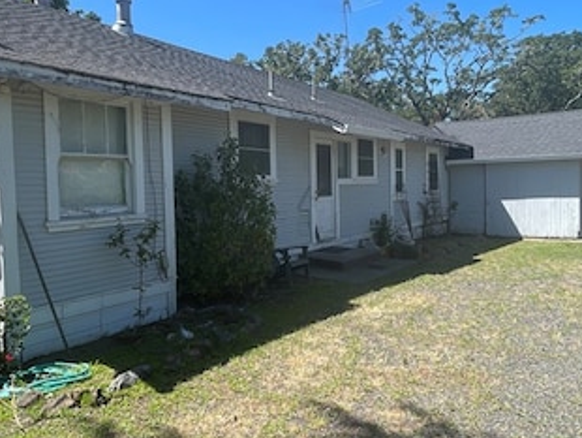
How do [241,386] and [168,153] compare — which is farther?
[168,153]

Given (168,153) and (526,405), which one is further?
(168,153)

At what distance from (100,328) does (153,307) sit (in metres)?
0.79

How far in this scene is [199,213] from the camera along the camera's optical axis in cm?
678

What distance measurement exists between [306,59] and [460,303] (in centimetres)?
3499

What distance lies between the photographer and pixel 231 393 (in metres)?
4.24

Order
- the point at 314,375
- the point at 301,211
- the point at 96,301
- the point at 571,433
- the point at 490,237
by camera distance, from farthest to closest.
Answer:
the point at 490,237, the point at 301,211, the point at 96,301, the point at 314,375, the point at 571,433

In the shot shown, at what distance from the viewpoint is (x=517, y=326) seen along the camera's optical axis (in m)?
6.26

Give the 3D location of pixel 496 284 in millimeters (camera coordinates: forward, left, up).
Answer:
(8619, -3381, -1078)

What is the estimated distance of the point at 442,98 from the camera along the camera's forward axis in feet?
125

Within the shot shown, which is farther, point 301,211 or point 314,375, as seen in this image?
point 301,211

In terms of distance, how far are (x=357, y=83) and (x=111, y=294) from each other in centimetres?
3547

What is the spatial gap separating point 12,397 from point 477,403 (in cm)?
389

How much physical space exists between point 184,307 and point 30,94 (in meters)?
3.36

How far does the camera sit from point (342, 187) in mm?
11352

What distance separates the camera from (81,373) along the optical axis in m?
4.57

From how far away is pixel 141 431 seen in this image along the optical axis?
356 centimetres

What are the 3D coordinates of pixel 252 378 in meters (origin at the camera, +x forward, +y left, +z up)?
(4.57, 0.38, -1.46)

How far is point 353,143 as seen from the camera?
11690 mm

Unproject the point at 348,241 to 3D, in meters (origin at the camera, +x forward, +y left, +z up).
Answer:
(11.45, -1.25, -0.49)

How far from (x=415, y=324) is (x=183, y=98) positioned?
402cm

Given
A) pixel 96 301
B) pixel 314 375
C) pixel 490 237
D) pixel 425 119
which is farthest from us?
pixel 425 119

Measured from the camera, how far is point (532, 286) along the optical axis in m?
8.47
